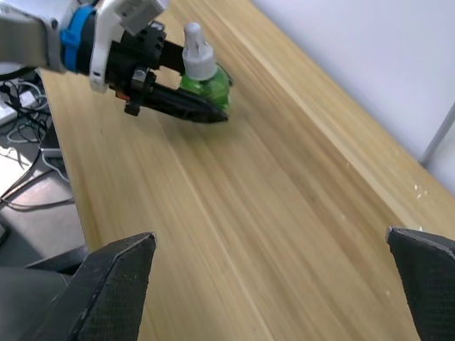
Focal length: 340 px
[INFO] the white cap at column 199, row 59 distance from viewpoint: 30.3 cm.
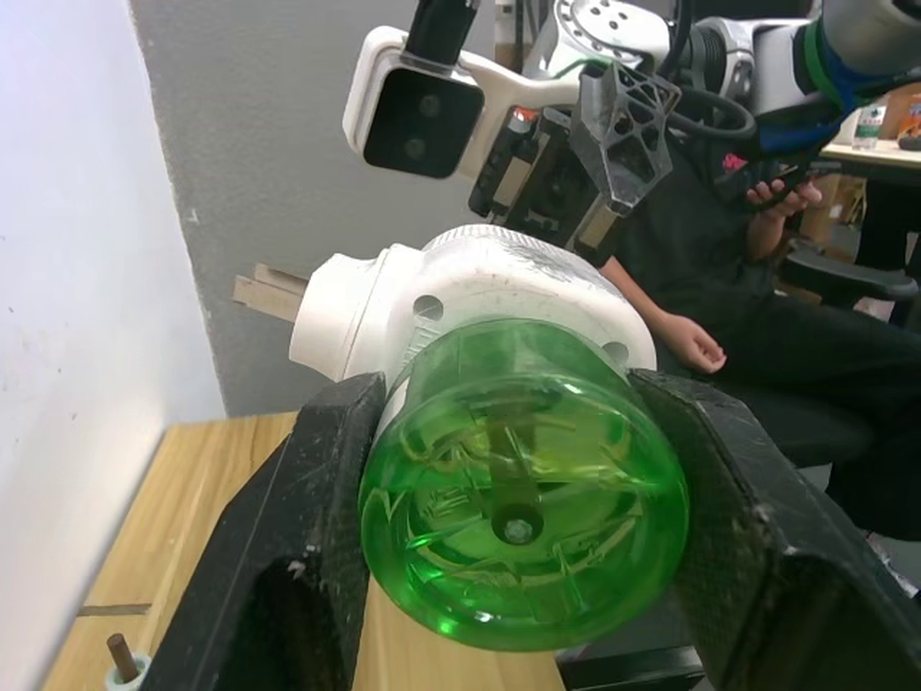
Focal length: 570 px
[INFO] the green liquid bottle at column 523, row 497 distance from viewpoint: 7.2 cm.
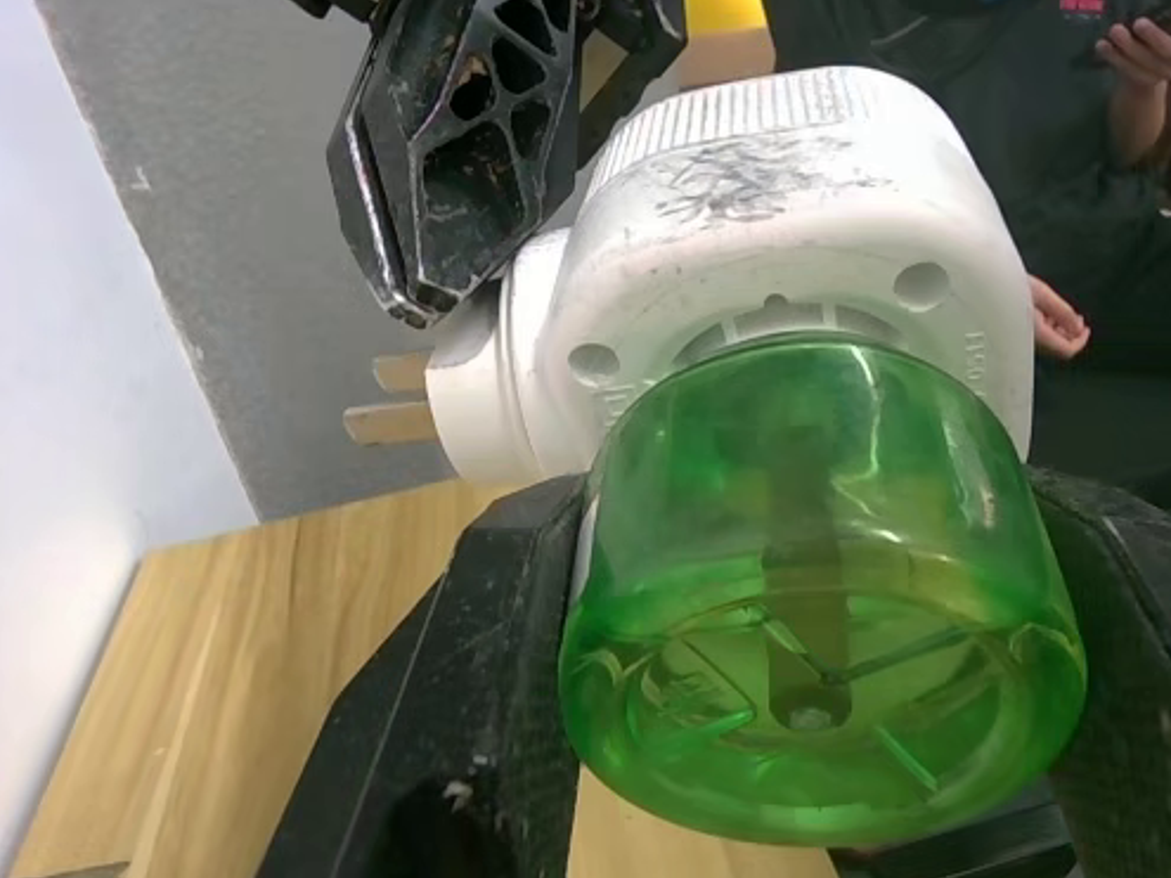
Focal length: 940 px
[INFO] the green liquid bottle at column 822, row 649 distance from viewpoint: 7.0 cm.
